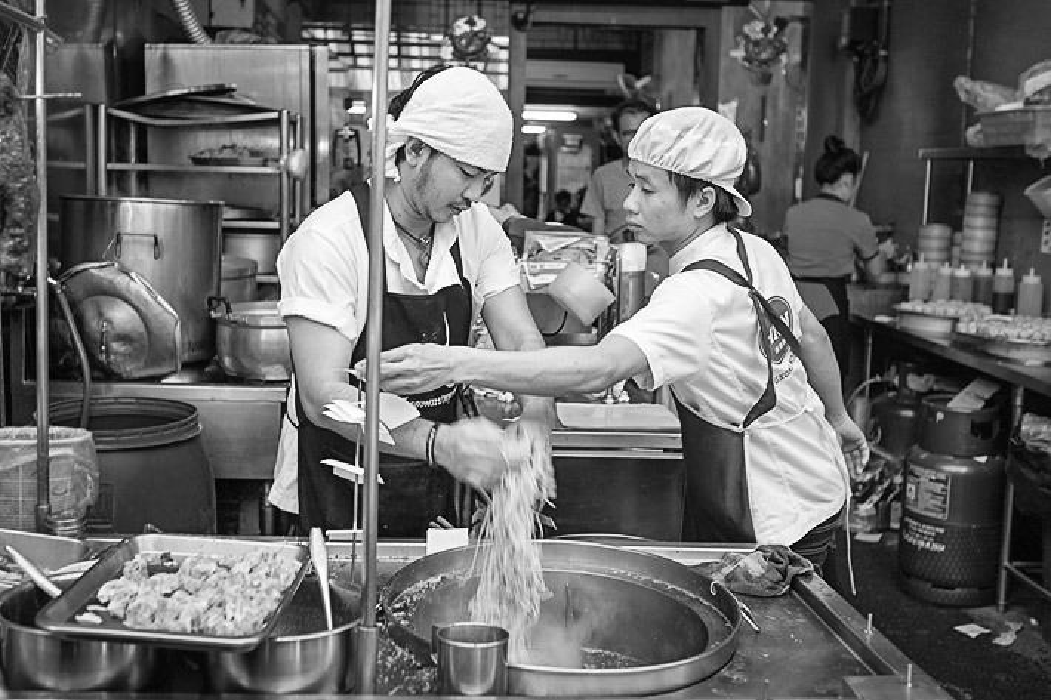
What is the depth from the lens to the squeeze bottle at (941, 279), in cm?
616.0
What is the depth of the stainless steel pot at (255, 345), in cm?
382.4
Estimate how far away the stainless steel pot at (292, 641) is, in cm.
139.8
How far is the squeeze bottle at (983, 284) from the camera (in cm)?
613.3
